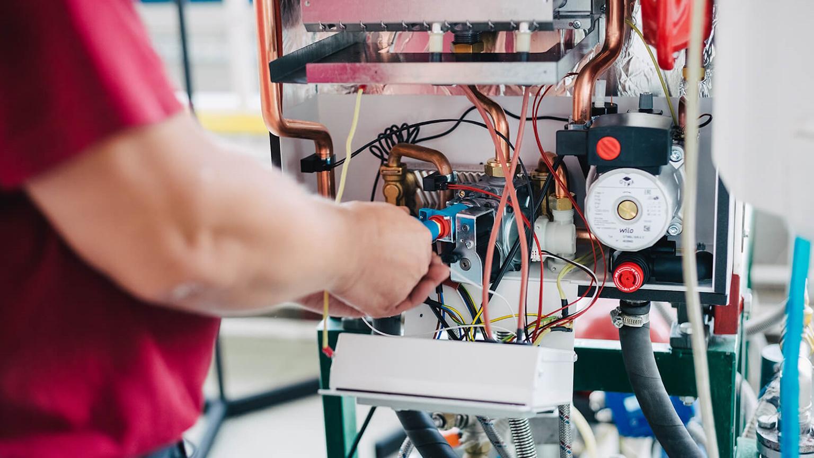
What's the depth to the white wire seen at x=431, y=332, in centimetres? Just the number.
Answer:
114.5
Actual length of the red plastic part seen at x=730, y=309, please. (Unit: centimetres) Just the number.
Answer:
6.2
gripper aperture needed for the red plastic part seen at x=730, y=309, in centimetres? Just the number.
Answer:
2.6
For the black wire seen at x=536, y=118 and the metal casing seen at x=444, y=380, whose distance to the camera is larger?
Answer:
black wire
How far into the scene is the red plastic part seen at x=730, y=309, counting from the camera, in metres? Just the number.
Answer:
1.146
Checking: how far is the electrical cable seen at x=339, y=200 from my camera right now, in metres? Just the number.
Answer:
1.115
